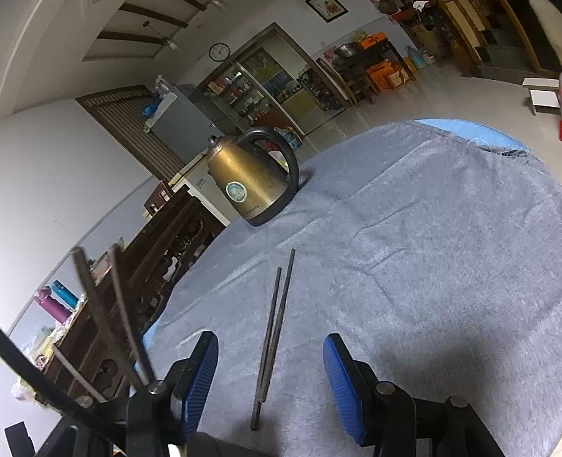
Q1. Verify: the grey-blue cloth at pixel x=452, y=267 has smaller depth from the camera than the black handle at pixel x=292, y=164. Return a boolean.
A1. True

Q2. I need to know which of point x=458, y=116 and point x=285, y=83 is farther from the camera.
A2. Point x=285, y=83

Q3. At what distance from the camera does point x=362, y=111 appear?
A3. 3.29 m

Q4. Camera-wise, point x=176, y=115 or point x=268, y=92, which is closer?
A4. Point x=176, y=115

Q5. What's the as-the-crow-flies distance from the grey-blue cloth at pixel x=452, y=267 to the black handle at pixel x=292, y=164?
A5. 0.42 m

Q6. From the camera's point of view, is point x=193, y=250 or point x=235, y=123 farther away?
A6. Point x=235, y=123

